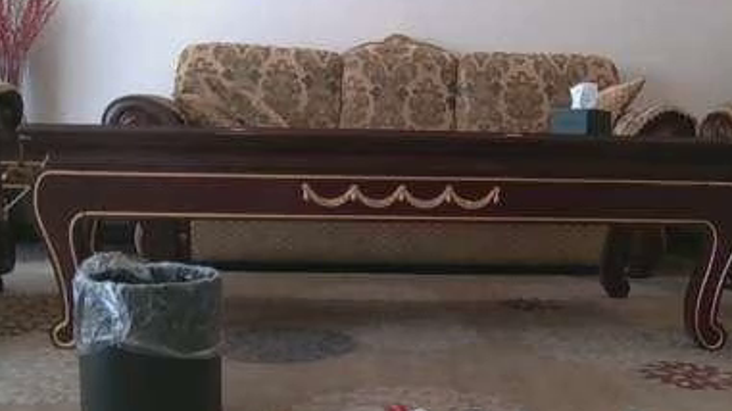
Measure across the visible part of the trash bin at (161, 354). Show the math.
Actual span ≈ 19.8 cm
Endpoints: (80, 356), (218, 354)
Span in pixels = √((218 − 80)² + (356 − 354)²) = 138 px
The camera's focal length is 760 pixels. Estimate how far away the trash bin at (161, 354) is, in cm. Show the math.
Distance from the camera = focal length × actual span ÷ span in pixels = 760 × 19.8 ÷ 138 = 109.0 cm
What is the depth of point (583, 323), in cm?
206.8
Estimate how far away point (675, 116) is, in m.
2.827
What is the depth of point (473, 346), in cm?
180.2
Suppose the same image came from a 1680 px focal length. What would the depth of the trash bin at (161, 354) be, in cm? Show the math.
Distance from the camera = focal length × actual span ÷ span in pixels = 1680 × 19.8 ÷ 138 = 241.0 cm
